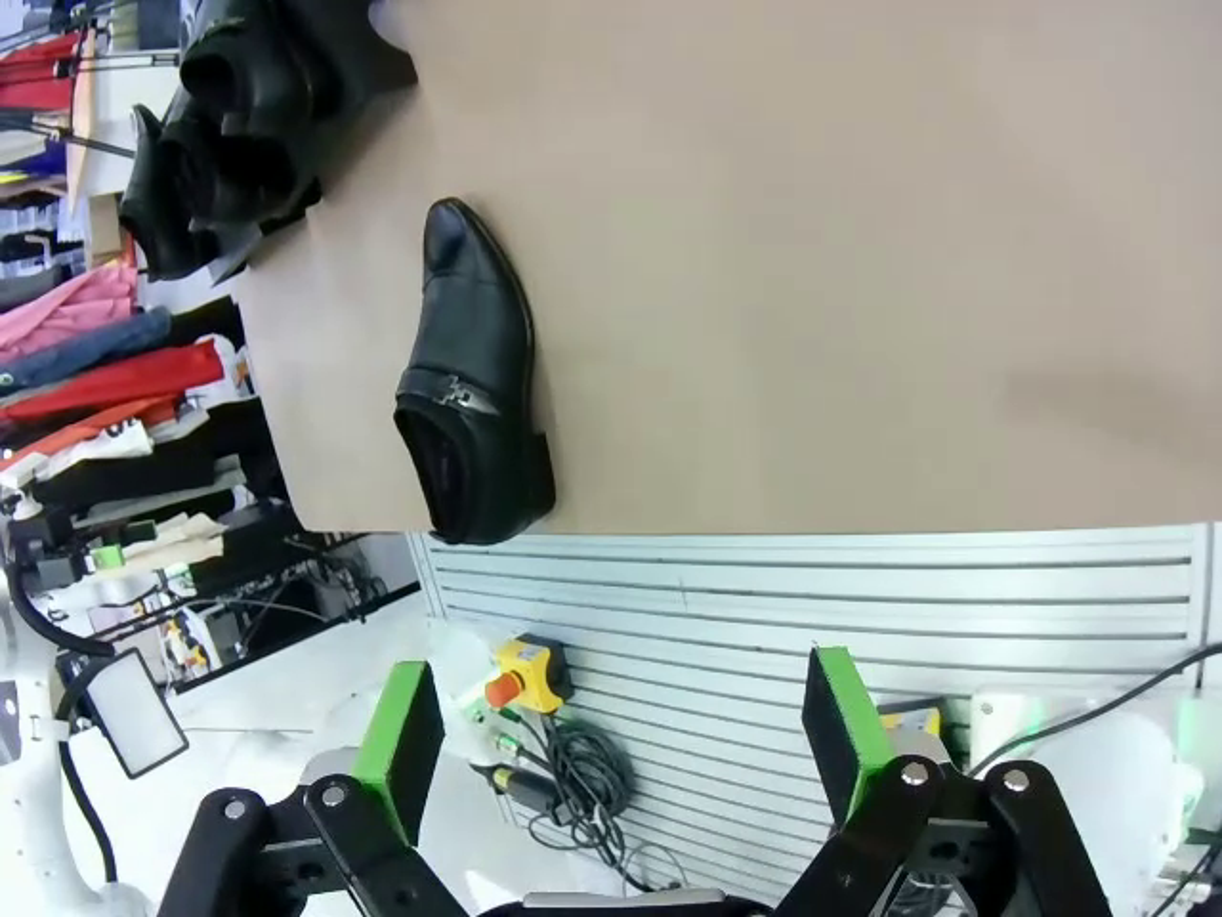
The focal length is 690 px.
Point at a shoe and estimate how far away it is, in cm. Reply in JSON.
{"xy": [478, 449], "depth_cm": 49.8}
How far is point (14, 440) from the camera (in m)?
1.429
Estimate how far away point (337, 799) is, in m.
0.092
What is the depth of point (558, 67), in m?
0.433
